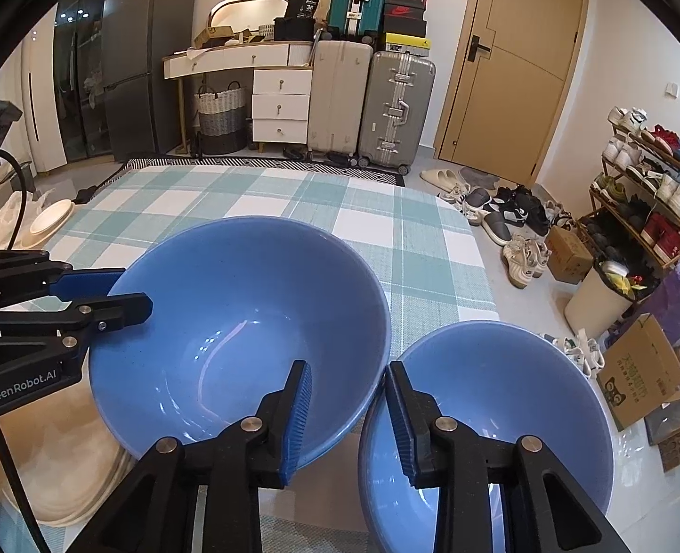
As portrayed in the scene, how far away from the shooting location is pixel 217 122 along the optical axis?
67.28 inches

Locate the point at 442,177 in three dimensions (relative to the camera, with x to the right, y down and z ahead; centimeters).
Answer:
(70.8, -70.1, 183.9)

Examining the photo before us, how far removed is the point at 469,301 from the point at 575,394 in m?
0.189

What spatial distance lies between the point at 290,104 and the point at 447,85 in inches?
49.16

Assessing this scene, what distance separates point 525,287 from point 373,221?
1.119 meters

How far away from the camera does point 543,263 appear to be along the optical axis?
46.79 inches

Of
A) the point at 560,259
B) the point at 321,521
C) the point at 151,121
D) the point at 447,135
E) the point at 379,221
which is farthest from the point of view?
the point at 447,135

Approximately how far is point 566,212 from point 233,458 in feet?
7.926

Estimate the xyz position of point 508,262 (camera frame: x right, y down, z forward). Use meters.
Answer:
(0.812, -0.078, 1.223)

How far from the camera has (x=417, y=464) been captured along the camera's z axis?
6.6cm

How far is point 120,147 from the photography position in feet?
5.654

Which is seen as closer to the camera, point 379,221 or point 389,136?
point 379,221

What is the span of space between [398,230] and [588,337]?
120.7 centimetres

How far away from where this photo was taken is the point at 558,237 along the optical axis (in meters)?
1.268

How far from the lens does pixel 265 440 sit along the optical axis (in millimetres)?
73

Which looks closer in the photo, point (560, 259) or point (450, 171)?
point (560, 259)

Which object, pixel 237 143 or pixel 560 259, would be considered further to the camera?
pixel 237 143

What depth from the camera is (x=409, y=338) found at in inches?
11.18

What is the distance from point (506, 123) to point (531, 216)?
986 mm

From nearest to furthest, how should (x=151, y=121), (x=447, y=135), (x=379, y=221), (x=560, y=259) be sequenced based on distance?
(x=379, y=221) < (x=560, y=259) < (x=151, y=121) < (x=447, y=135)

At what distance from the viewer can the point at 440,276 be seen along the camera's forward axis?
0.360 meters

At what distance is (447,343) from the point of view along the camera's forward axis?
0.174 metres

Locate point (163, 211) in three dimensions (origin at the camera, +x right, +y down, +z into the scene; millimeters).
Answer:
(-298, -115, 414)
